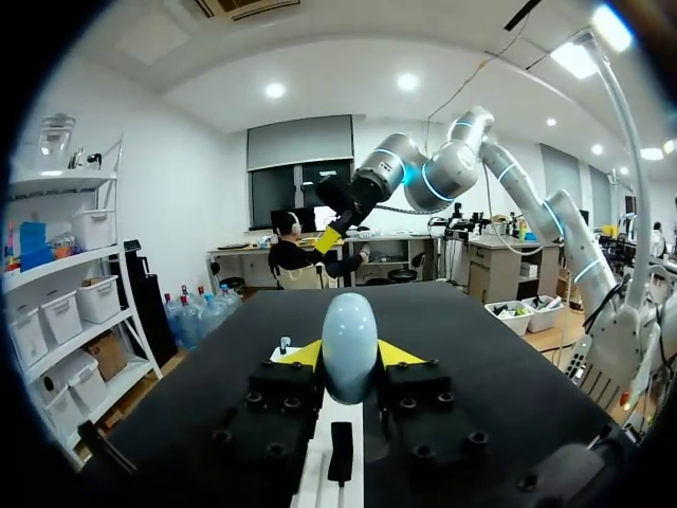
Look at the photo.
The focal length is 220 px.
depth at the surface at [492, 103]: 6 feet
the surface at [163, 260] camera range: 5 feet
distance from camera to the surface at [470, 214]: 9 feet
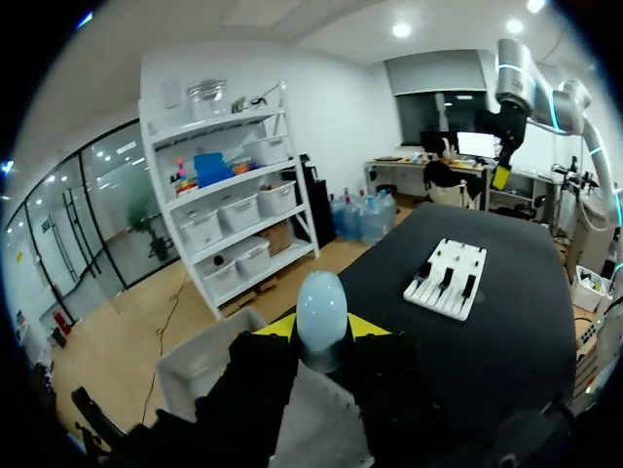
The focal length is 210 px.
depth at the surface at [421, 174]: 9 feet
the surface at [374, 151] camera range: 10 feet
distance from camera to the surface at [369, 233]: 7 feet
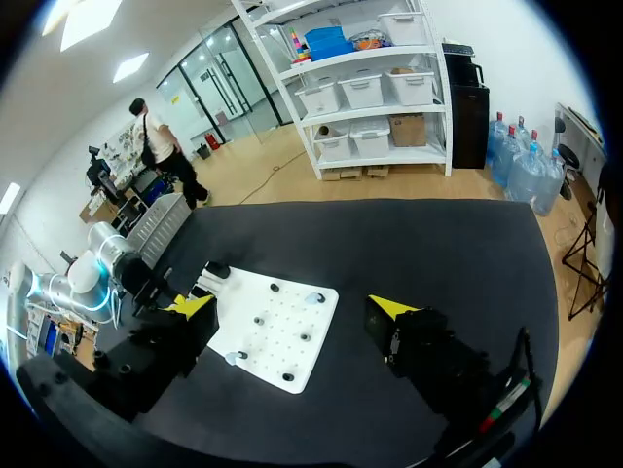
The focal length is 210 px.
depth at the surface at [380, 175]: 5 feet
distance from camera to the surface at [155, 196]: 10 feet
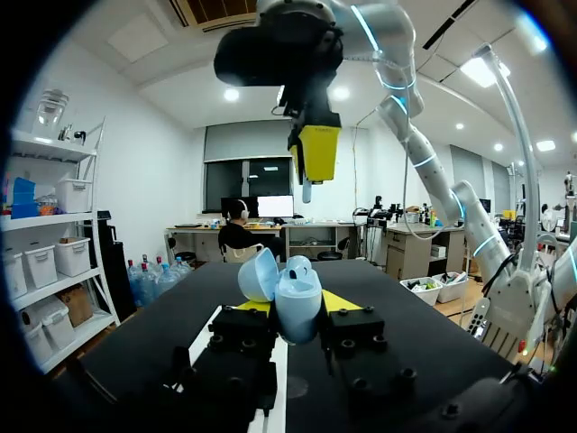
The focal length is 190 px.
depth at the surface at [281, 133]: 10 feet
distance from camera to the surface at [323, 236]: 9 feet
